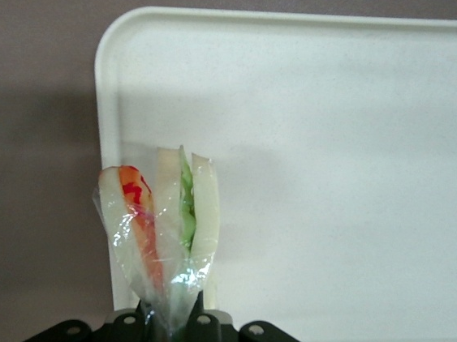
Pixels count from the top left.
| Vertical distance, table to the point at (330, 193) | 0.0 cm |
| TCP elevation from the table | 7.0 cm |
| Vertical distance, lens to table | 20.5 cm |
